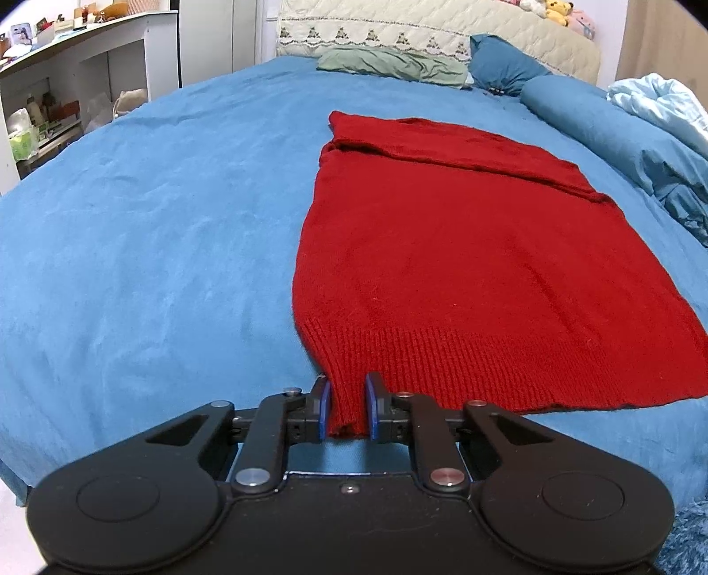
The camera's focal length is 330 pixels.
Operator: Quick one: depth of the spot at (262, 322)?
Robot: 18.4 cm
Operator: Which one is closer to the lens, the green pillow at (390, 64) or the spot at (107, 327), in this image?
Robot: the spot at (107, 327)
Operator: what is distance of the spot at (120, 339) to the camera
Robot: 16.6 cm
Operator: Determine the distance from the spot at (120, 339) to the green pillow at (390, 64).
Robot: 140.3 cm
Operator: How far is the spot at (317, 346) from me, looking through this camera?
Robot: 16.6 cm
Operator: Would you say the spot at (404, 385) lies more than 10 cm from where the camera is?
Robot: yes
